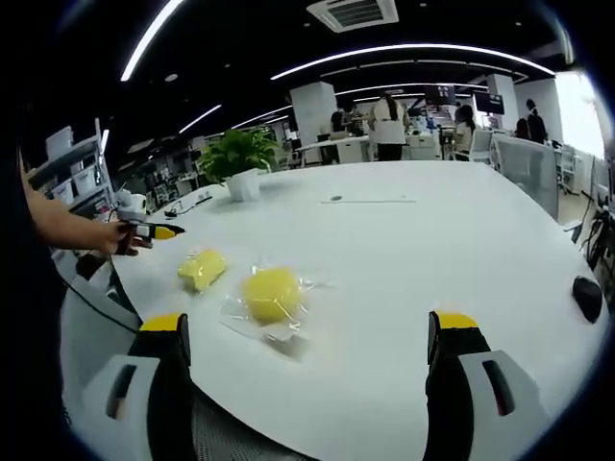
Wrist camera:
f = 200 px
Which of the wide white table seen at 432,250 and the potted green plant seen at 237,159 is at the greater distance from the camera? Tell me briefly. The potted green plant.
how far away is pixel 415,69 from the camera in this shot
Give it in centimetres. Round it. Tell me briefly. It's about 336 centimeters away.
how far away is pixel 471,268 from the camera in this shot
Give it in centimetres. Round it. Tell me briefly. I'd say 25 centimeters.
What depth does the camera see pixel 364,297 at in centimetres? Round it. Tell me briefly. The depth is 27 centimeters.
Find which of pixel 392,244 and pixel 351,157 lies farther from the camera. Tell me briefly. Farther: pixel 351,157
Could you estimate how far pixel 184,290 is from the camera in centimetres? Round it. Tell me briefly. 35 centimeters from the camera.
